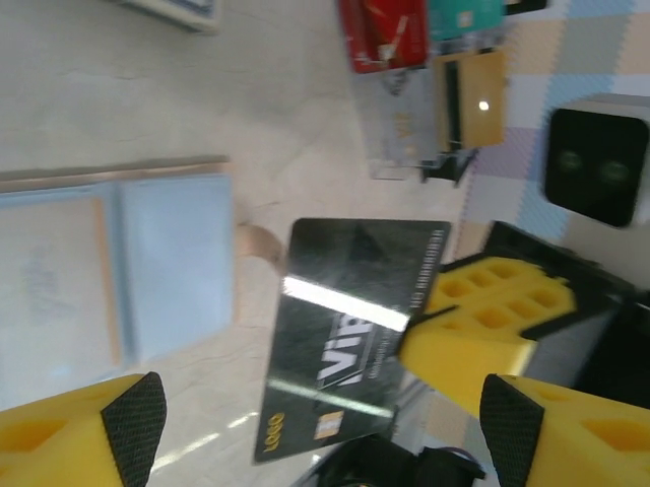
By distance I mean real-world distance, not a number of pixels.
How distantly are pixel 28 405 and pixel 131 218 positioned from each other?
124 millimetres

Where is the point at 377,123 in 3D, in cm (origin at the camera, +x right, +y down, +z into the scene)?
(5.1, -10.7, 35.2)

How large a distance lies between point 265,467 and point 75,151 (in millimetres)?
301

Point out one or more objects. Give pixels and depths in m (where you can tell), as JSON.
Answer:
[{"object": "dark playing-card pack", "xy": [178, 10]}, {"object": "black credit card", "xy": [355, 336], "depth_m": 0.123}]

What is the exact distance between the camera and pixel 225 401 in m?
0.28

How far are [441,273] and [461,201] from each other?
53.7cm

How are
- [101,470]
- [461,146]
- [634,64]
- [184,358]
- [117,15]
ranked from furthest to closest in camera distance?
[634,64]
[461,146]
[184,358]
[117,15]
[101,470]

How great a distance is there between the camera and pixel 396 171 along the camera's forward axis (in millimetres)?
412

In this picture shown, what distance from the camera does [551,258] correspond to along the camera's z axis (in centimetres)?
16.7

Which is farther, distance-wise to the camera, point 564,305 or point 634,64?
point 634,64

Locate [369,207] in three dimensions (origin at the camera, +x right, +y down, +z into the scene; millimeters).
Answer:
(49, -37, 393)

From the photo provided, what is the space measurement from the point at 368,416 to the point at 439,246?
0.222 feet

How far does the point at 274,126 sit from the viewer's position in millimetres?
261

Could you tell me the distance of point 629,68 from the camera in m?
0.60

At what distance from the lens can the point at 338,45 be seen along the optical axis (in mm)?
296

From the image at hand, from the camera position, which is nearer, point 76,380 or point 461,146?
point 76,380

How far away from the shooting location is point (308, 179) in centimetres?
30.3

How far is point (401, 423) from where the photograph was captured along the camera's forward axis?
2.164ft
